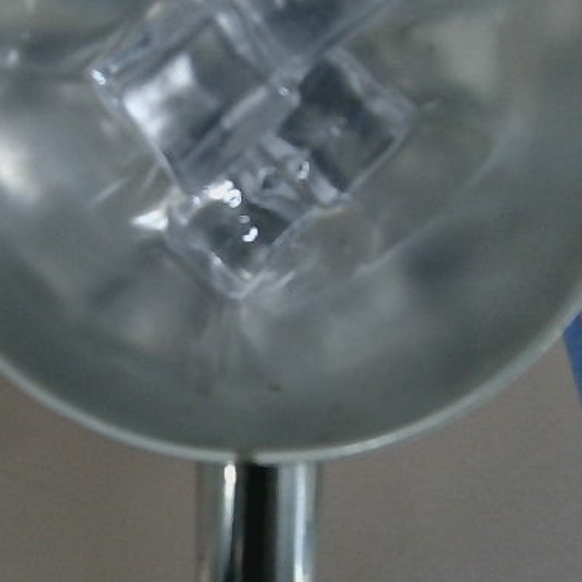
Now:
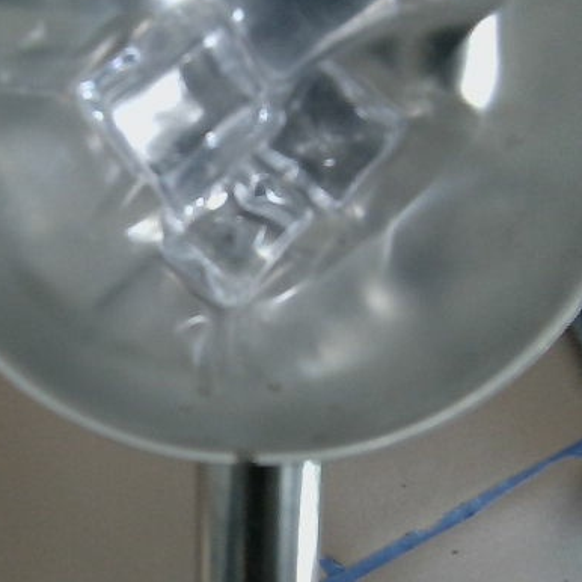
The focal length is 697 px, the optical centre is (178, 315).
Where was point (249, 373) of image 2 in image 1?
moved
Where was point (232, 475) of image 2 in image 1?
moved
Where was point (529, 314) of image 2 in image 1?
moved
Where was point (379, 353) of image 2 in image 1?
moved
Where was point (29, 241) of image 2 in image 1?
moved
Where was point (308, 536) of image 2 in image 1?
on the gripper
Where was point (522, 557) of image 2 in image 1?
out of view
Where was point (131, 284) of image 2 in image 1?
moved
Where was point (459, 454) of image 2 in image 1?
out of view
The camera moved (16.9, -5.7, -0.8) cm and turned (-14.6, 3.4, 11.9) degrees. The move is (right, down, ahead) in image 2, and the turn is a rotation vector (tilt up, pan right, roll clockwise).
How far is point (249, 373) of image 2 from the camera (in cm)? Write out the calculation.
Same point in image 1: it moved, so can't triangulate
Depth by eye ≈ 9.4 cm
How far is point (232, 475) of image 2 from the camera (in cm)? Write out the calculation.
Same point in image 1: it moved, so can't triangulate
Depth by eye ≈ 7.5 cm
